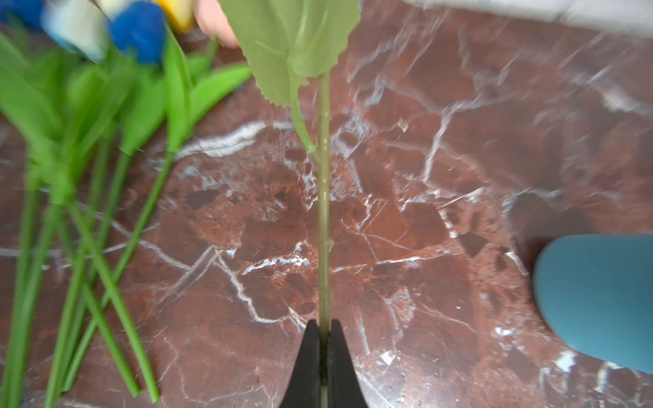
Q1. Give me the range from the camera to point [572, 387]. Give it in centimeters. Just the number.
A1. 21.1

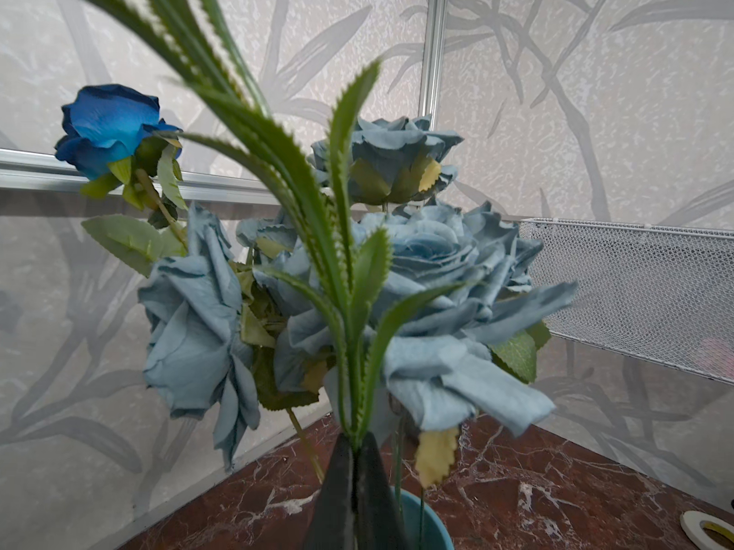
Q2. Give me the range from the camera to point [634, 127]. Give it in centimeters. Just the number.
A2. 53.5

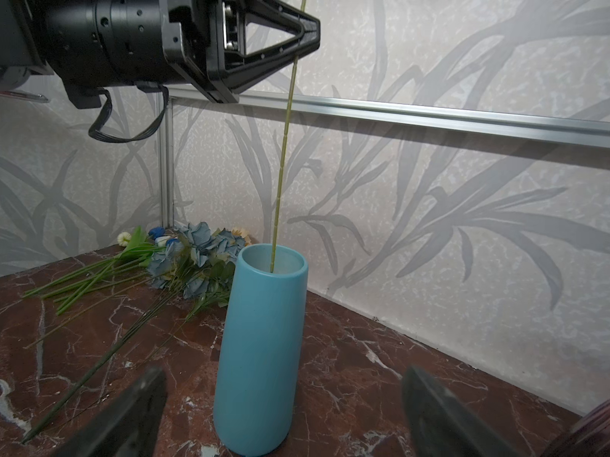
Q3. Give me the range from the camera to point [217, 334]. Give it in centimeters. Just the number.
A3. 44.5

